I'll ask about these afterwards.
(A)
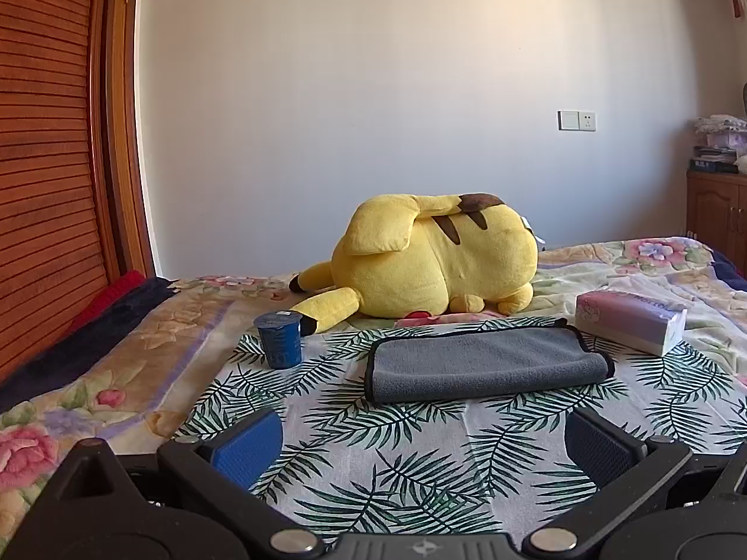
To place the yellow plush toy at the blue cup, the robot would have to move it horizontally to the left in the image.
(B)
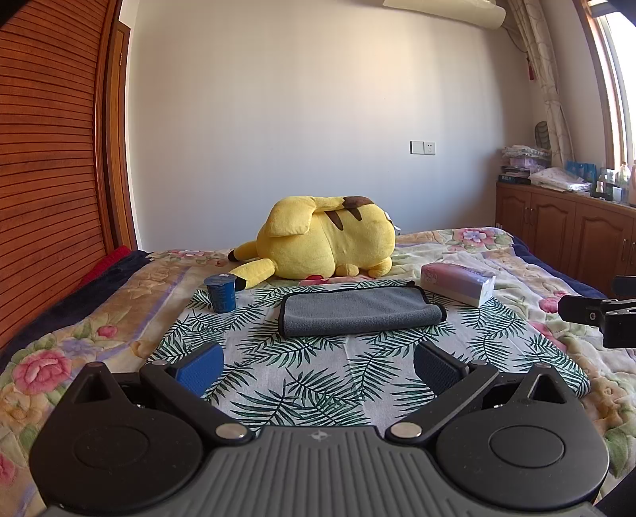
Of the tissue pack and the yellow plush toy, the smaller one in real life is the tissue pack.
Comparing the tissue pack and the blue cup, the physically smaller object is the blue cup.
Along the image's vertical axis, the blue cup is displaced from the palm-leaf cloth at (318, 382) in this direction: up.
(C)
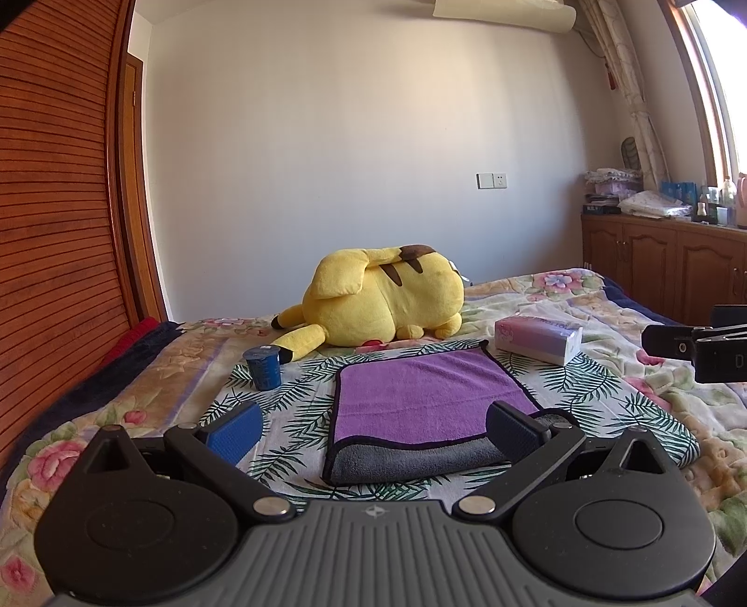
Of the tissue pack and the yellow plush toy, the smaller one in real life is the tissue pack.
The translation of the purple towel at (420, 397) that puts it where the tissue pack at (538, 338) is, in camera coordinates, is 22.3 cm right, 8.5 cm up and 6.0 cm forward.
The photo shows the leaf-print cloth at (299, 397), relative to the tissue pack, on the left.
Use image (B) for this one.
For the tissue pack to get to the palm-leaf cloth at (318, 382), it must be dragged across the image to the left.
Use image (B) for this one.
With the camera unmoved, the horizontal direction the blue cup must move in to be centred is right.
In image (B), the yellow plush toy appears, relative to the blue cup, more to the right.
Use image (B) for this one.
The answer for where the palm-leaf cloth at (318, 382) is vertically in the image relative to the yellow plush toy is down.
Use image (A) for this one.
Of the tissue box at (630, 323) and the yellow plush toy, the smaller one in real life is the tissue box.
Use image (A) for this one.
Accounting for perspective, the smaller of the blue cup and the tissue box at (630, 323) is the blue cup.
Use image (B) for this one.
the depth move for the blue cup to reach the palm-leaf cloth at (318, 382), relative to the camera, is closer
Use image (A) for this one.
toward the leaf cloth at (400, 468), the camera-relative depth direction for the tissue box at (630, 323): closer
